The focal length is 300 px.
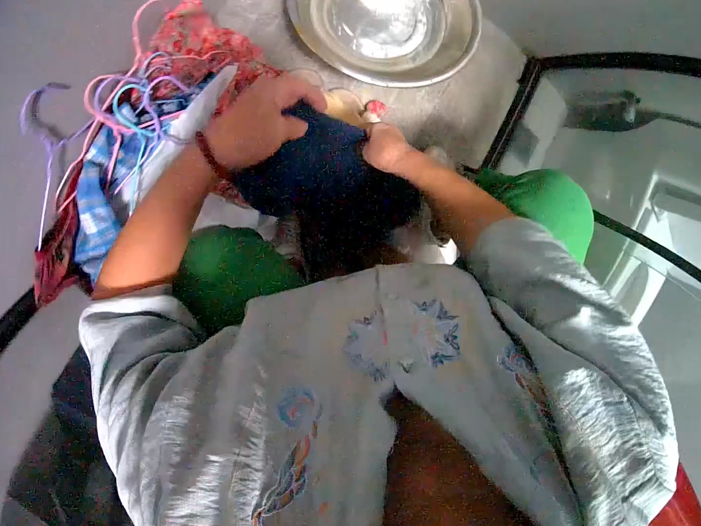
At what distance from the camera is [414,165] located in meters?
0.346

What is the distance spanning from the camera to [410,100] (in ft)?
1.962

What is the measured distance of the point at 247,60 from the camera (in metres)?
0.427

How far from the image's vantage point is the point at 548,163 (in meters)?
0.679

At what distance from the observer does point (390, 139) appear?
37.1cm

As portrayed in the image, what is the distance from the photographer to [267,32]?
0.481 m

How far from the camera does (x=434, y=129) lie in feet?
2.067
